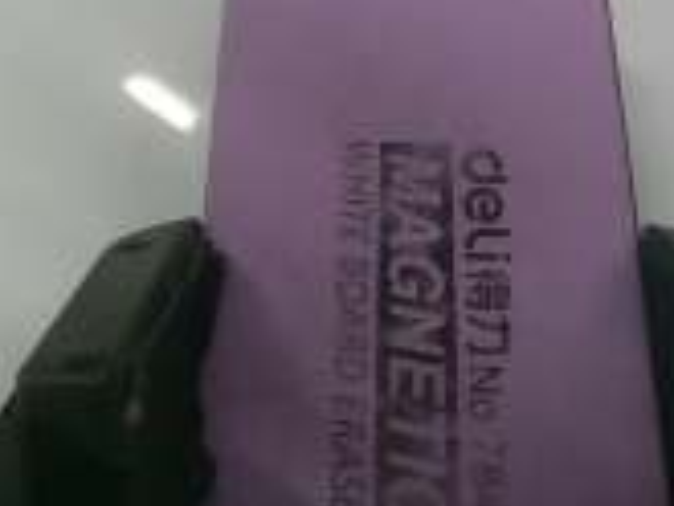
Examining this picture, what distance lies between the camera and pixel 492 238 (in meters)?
0.09

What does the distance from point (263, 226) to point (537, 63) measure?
0.04 m

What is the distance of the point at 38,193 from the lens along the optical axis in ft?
0.45

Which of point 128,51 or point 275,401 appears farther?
point 128,51

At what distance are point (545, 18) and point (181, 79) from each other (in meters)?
0.07

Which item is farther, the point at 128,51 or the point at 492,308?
the point at 128,51

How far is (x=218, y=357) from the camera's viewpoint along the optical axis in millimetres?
85

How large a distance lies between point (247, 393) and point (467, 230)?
0.03 m

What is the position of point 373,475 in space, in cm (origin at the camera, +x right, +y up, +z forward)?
(0.3, -2.0, 8.0)

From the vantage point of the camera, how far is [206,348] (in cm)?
8.5

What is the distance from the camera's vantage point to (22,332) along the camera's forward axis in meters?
0.13

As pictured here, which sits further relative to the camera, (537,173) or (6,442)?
(537,173)

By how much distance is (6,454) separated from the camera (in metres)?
0.06

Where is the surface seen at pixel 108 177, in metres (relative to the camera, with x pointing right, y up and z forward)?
(-0.035, 0.012, 0.137)

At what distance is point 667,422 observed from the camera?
82 mm

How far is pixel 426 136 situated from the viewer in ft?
0.30
